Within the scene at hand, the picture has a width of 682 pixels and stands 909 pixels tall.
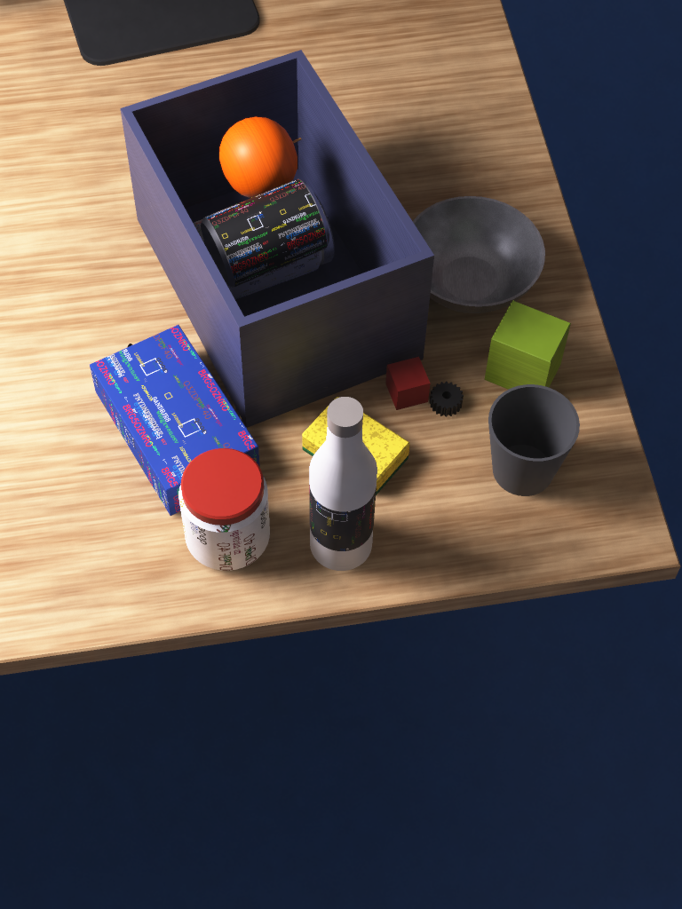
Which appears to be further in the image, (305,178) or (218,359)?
(305,178)

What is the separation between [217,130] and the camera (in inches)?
61.47

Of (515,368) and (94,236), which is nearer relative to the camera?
(515,368)

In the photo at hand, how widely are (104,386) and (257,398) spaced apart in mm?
151

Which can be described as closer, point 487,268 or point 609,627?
point 487,268

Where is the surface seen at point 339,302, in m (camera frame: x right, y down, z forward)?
(-0.001, -0.143, 1.386)

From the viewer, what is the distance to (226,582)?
1400 mm

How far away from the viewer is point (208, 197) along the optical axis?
1.64m

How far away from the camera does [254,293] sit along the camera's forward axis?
157.7cm

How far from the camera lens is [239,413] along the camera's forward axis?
4.915 ft

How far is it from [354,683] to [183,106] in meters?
0.99

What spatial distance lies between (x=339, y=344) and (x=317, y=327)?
49 millimetres

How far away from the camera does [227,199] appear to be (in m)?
1.65

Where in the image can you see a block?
(408,383)

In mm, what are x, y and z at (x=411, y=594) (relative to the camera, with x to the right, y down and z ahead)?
(67, 132, 1397)

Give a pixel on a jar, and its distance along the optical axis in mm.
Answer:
[225, 509], 1325 mm

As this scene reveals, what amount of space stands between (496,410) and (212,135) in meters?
0.44

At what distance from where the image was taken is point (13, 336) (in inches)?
60.86

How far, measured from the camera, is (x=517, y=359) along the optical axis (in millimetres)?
1471
